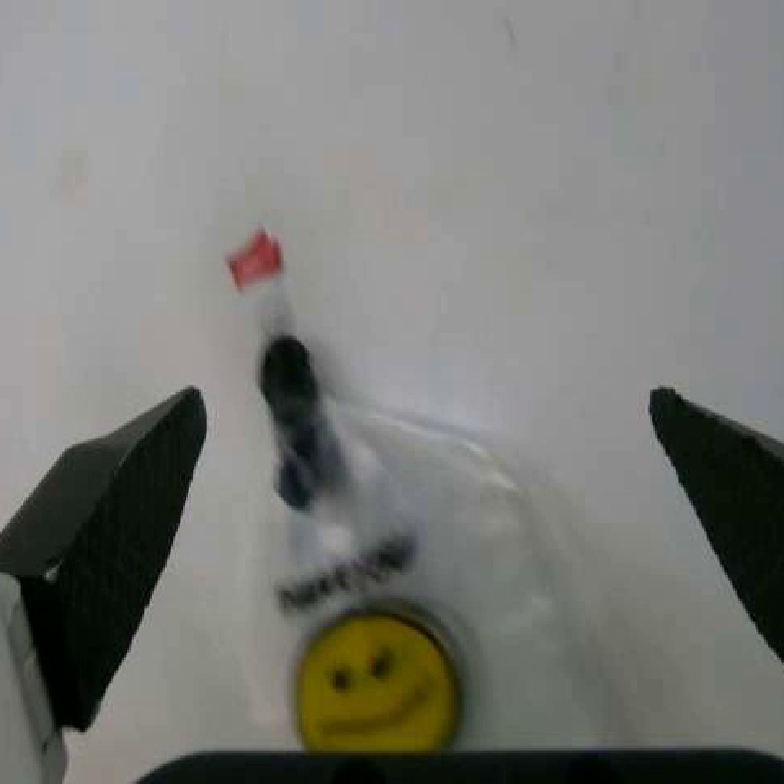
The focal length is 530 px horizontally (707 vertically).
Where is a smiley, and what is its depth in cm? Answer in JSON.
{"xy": [378, 681], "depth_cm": 45.3}
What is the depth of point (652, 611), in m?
0.406
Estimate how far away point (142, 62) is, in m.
0.508
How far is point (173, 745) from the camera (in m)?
0.613
